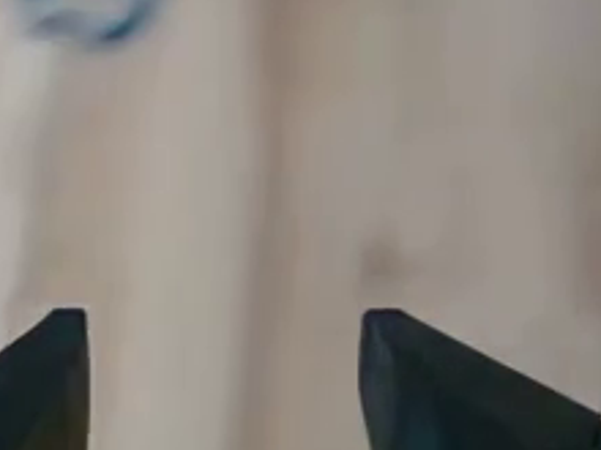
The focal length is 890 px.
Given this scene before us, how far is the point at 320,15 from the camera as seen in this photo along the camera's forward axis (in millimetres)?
352

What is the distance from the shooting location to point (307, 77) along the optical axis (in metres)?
0.342

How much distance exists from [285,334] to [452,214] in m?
0.068

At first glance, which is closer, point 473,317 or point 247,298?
point 473,317

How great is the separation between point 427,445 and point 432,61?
0.835 feet

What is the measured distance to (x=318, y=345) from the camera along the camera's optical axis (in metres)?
0.300

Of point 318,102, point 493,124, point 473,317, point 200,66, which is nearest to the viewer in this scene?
point 473,317

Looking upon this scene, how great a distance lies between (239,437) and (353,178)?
98 mm

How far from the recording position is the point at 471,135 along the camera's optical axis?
31.3cm

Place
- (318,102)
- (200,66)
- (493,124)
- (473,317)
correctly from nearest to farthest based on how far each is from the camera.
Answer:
(473,317) → (493,124) → (318,102) → (200,66)

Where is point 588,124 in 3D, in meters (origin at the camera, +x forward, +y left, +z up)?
(0.302, -0.090, 0.033)

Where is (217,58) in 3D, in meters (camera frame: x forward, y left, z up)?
(0.359, 0.035, 0.068)

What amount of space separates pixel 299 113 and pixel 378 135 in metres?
0.033

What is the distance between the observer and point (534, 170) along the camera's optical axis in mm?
301

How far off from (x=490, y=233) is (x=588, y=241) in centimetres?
2.9

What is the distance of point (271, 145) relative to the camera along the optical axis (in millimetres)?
335

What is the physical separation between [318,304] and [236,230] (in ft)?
0.141

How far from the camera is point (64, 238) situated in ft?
1.142

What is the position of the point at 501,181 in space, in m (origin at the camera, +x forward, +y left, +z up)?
(0.304, -0.064, 0.015)

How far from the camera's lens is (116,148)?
358 mm

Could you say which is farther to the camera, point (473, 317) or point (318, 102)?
point (318, 102)

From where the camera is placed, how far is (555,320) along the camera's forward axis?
11.08 inches
